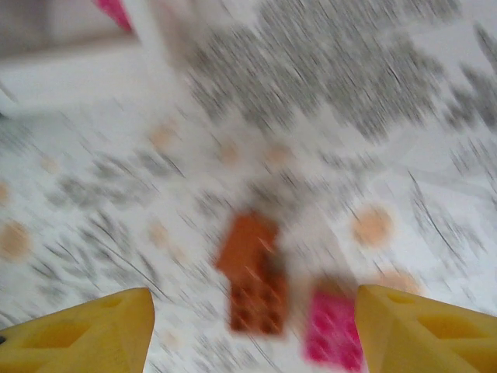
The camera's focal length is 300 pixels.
Operator: In the camera image, which way does the gripper travel when it goes straight from the pink brick at pixel (334, 330) over to the brown bricks: right or left?
Robot: left
Operator: Taking the top-left corner as the origin, which would have the maximum y pixel coordinate, the brown bricks or the pink brick at pixel (334, 330)?
Robot: the pink brick
Operator: If this photo were flipped upside down, would the pink brick at pixel (334, 330) appear below the brown bricks?
Robot: no
Operator: If this photo were mirrored by mistake, on which side of the brown bricks would the pink brick at pixel (334, 330) appear, right or left?
Robot: left
